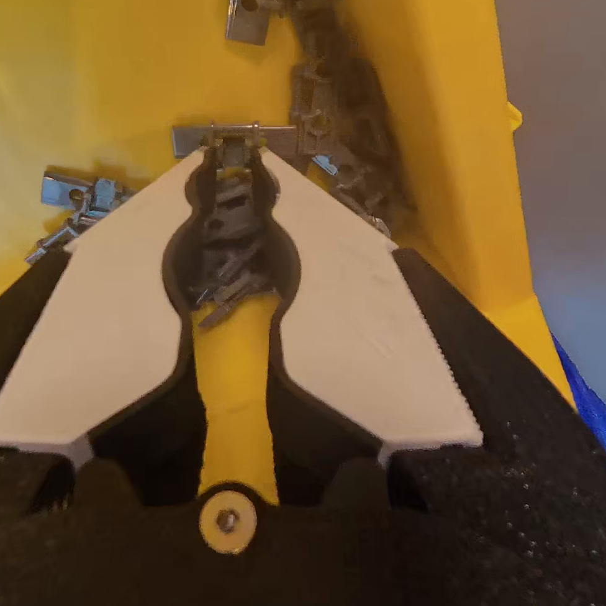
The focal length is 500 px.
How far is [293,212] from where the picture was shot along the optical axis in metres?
0.106

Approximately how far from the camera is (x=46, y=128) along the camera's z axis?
0.136 meters

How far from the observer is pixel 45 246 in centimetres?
15.9

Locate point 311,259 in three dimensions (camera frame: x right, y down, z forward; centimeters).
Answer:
(0.1, -0.9, 9.5)

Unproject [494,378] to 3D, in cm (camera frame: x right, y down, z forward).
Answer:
(2.7, 1.0, 7.9)

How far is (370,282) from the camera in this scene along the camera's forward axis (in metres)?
0.092

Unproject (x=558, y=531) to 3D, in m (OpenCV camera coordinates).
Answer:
(0.027, 0.024, 0.065)

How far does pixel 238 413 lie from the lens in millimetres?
165

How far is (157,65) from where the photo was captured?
130 millimetres

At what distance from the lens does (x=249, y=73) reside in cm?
13.7

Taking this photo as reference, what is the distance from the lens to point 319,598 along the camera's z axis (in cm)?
5.3

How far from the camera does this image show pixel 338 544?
0.057 m
